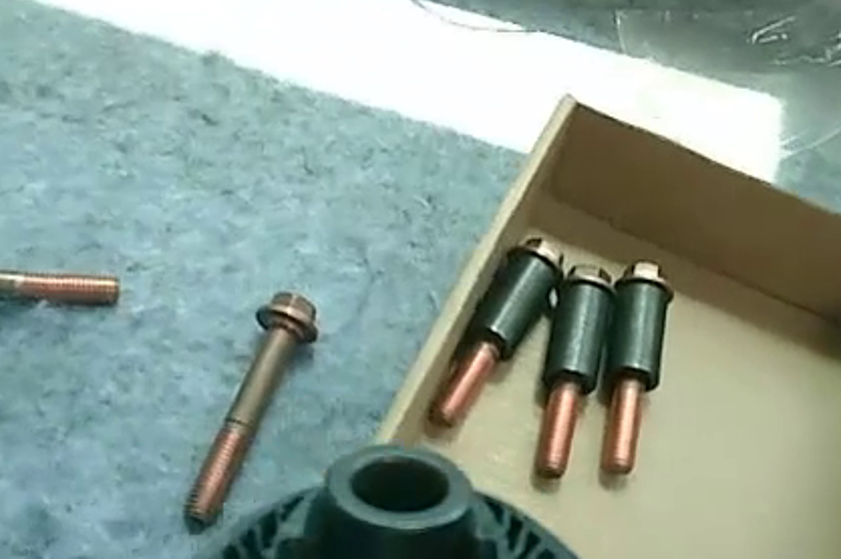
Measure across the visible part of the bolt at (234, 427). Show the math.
Physical size: about 7.7 cm
Endpoints: (187, 523), (300, 296)
Size in pixels = sqrt((300 - 187)^2 + (523 - 296)^2) = 254 px
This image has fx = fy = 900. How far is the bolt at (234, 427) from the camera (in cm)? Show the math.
Depth = focal length * physical size / size in pixels = 900 * 7.7 / 254 = 27.3 cm
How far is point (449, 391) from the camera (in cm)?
28.6
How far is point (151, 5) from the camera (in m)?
0.37
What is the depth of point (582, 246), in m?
0.34
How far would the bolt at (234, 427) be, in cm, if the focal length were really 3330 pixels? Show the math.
Depth = focal length * physical size / size in pixels = 3330 * 7.7 / 254 = 100.9 cm
